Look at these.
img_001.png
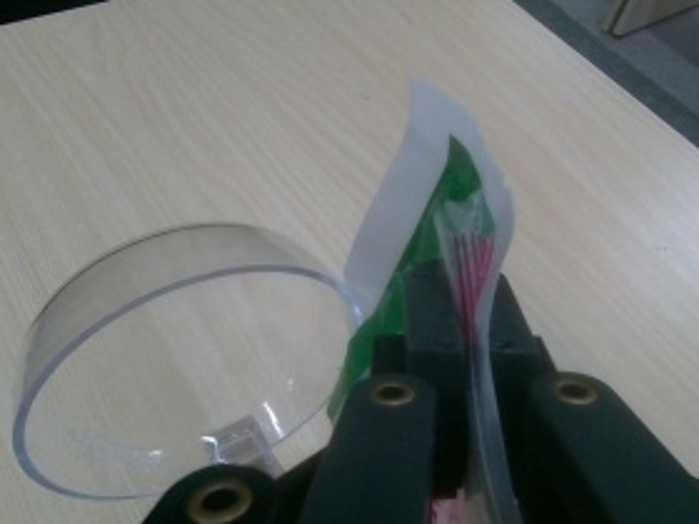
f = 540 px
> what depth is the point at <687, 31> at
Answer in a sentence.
The point at <687, 31> has a depth from the camera of 1.60 m.
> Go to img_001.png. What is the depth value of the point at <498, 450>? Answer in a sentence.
The point at <498, 450> is at a depth of 0.07 m.
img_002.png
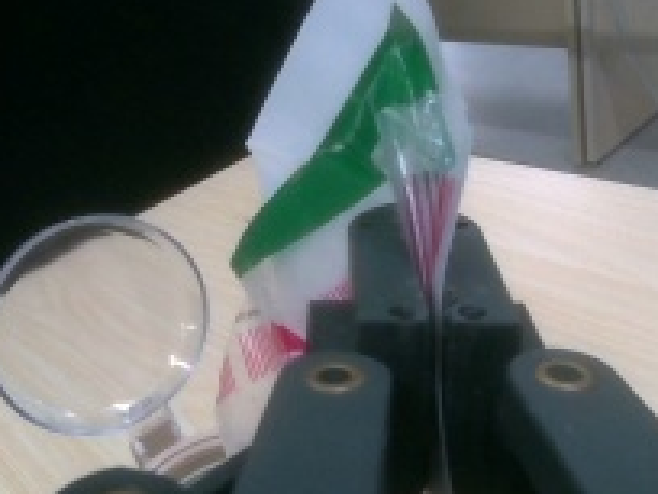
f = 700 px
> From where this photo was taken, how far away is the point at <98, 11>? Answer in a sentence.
From the viewpoint of this photo, the point at <98, 11> is 1.12 m away.
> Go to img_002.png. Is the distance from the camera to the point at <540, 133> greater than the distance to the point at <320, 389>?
Yes.
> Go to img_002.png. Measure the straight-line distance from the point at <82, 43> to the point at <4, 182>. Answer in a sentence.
Between the point at <82, 43> and the point at <4, 182>, the distance is 0.25 m.
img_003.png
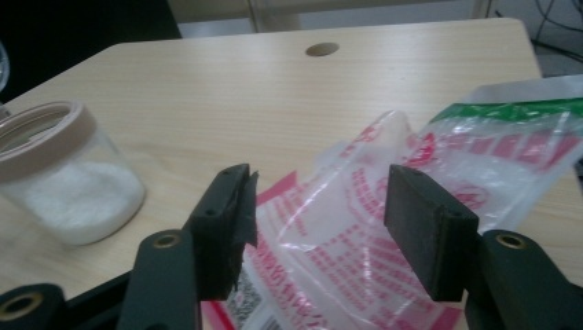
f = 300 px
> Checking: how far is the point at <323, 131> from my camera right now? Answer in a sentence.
The estimated depth of the point at <323, 131> from the camera is 0.29 m.
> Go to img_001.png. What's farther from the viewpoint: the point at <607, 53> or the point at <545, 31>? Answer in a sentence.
From the camera's viewpoint, the farther of the point at <607, 53> and the point at <545, 31> is the point at <607, 53>.
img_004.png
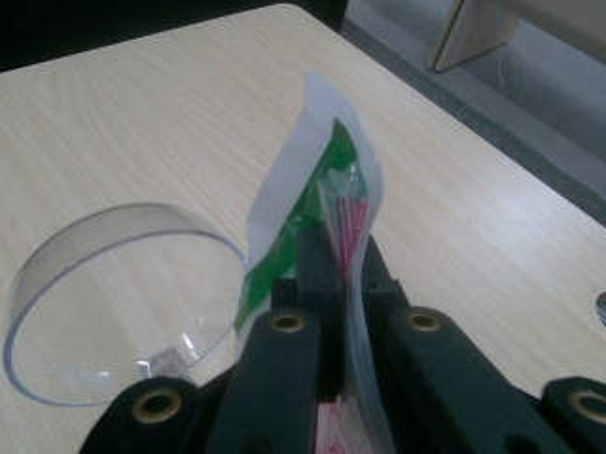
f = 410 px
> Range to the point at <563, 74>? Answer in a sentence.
Relative to the camera, the point at <563, 74> sits at a depth of 1.82 m.
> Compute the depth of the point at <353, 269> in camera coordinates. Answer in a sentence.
The point at <353, 269> sits 0.09 m from the camera.
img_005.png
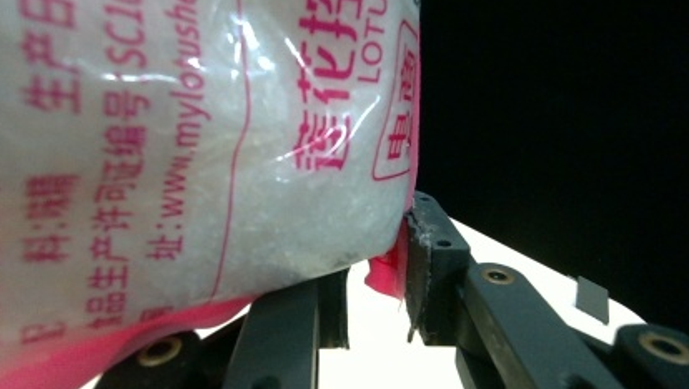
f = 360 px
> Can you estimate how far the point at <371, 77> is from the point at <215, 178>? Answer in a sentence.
The distance from the point at <215, 178> to the point at <371, 77> is 0.03 m.
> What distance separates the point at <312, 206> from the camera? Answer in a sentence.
The point at <312, 206> lies at roughly 0.06 m from the camera.
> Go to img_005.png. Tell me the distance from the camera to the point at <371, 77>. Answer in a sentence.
Measured from the camera, the point at <371, 77> is 0.06 m away.
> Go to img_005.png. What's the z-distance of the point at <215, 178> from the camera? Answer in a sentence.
The camera is separated from the point at <215, 178> by 0.05 m.
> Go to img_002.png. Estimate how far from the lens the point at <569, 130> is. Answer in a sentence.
In camera coordinates, the point at <569, 130> has a depth of 1.98 m.
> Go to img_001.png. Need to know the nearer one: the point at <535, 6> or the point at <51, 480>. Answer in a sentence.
The nearer to the camera, of the point at <535, 6> and the point at <51, 480>, is the point at <51, 480>.
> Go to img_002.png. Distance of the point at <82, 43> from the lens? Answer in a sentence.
The range from the camera to the point at <82, 43> is 1.11 m.
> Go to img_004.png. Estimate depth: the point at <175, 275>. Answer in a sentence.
The depth at the point at <175, 275> is 0.30 m.
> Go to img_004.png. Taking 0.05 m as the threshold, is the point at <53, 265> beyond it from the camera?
Yes.
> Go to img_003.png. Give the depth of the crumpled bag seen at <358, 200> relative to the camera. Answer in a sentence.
The distance between the camera and the crumpled bag seen at <358, 200> comes out to 0.15 m.
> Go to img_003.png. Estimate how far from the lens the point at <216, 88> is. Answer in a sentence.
The point at <216, 88> appears at a camera distance of 0.41 m.
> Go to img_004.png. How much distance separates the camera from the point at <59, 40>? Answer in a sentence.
The point at <59, 40> lies at roughly 0.57 m from the camera.
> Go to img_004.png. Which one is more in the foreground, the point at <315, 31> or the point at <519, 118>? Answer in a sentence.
Looking at the point at <315, 31> and the point at <519, 118>, what sits nearer the lens is the point at <315, 31>.
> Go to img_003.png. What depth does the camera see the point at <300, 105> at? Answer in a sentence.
From where the picture was taken, the point at <300, 105> is about 0.34 m away.
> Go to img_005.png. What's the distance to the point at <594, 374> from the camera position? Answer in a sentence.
The range from the camera to the point at <594, 374> is 0.05 m.
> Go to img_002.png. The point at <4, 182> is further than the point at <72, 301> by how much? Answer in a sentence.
Relative to the point at <72, 301>, the point at <4, 182> is further back by 0.83 m.
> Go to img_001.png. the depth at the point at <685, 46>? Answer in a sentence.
The range from the camera to the point at <685, 46> is 1.56 m.
